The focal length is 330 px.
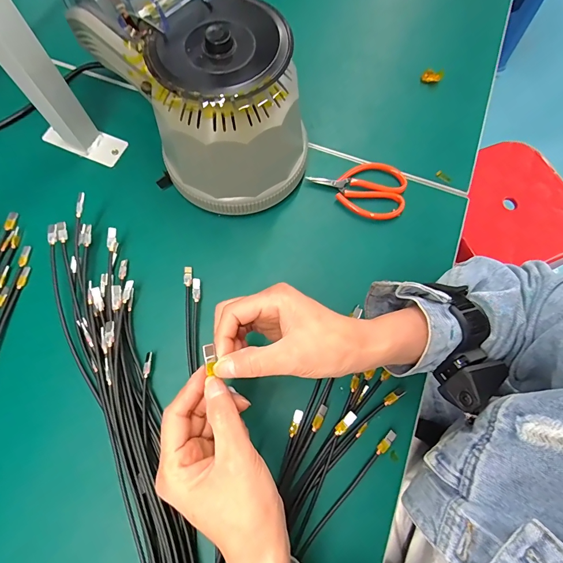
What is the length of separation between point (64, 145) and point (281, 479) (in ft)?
1.456

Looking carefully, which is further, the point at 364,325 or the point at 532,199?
the point at 532,199

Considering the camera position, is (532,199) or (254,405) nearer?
(254,405)

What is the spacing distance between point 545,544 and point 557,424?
0.063m

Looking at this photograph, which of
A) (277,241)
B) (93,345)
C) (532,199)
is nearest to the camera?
(93,345)

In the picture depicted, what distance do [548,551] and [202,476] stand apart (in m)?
0.183

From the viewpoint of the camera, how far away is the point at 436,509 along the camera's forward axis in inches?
9.86

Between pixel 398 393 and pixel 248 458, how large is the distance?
181 mm

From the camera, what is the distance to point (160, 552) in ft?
0.902

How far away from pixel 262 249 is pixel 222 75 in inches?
6.58

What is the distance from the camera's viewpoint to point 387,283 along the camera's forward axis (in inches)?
11.88

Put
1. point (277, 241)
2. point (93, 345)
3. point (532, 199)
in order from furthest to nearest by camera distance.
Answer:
point (532, 199)
point (277, 241)
point (93, 345)

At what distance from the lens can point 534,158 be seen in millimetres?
739

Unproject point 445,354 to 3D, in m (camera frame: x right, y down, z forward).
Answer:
(0.137, 0.061, 0.278)

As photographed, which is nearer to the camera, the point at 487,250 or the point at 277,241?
the point at 277,241

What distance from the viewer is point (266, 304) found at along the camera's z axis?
0.235 metres

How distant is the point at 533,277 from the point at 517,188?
56.8cm

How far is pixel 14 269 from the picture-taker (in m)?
0.355

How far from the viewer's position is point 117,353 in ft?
1.035

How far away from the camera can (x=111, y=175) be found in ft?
1.294

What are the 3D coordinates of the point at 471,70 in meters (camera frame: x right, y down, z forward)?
(0.244, -0.271, 0.428)

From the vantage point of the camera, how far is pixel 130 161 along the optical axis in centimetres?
40.1

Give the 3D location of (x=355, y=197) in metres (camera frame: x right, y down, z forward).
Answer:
(0.085, -0.097, 0.385)
